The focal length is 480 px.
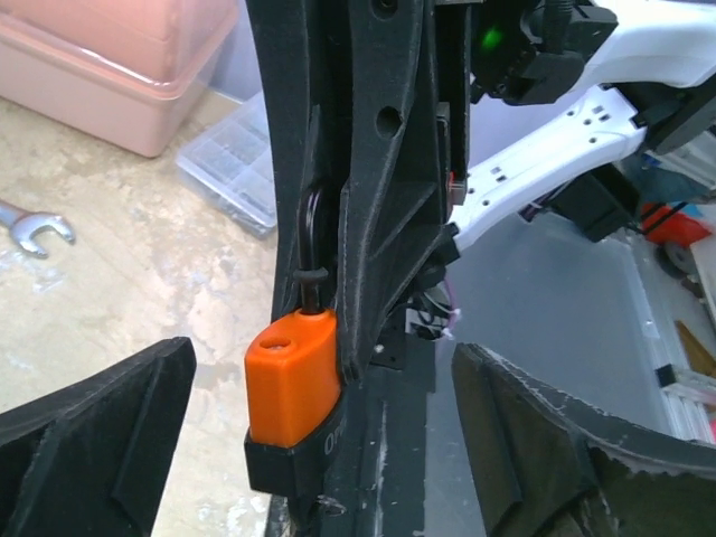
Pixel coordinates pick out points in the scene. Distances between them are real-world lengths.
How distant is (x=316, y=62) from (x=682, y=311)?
3.083 meters

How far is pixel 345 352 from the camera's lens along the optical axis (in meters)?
0.147

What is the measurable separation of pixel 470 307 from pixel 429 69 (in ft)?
1.706

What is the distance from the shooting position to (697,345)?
2.487 m

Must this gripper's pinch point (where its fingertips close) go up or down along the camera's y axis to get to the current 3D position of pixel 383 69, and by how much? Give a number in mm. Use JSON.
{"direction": "up", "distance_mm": 84}

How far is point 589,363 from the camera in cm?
68.8

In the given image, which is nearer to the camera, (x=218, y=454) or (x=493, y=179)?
(x=218, y=454)

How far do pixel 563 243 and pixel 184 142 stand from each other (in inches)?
24.65

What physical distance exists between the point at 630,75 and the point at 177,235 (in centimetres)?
43.9

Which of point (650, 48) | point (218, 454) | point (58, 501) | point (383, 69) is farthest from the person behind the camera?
point (218, 454)

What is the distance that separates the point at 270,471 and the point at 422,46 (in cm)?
13.3

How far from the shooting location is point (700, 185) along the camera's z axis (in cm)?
127.4

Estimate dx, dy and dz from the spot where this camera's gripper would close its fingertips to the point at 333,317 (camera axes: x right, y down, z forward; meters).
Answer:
(0.004, -0.010, 0.003)

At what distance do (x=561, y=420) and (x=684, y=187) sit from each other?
146.8 centimetres

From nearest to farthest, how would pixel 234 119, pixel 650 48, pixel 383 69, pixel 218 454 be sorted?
pixel 383 69 → pixel 650 48 → pixel 218 454 → pixel 234 119

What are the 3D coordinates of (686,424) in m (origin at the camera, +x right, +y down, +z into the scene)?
(0.478, 0.228, 0.702)

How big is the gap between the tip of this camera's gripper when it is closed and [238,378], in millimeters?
340

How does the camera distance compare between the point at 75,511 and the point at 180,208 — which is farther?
the point at 180,208

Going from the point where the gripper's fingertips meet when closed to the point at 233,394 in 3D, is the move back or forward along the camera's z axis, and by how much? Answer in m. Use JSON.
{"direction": "forward", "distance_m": 0.303}

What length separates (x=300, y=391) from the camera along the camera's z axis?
0.129 m

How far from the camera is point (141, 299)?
18.18 inches

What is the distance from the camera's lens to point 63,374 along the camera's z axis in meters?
0.397

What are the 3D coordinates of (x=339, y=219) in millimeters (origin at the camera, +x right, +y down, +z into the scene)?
(-6, -15, 152)

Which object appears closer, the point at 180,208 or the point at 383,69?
the point at 383,69

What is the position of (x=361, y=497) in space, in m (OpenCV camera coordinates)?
(0.003, 0.211, 0.441)

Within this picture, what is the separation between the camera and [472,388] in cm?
12.6

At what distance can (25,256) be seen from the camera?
1.430 ft
